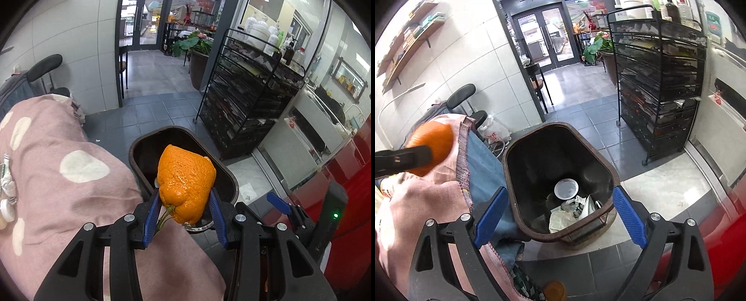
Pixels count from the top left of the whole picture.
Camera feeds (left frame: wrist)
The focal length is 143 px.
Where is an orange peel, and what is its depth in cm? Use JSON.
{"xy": [185, 183], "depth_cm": 10.4}
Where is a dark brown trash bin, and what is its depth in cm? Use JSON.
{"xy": [137, 148], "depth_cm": 38.1}
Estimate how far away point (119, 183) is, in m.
0.152
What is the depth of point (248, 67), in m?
0.624
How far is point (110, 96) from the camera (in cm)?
109.0
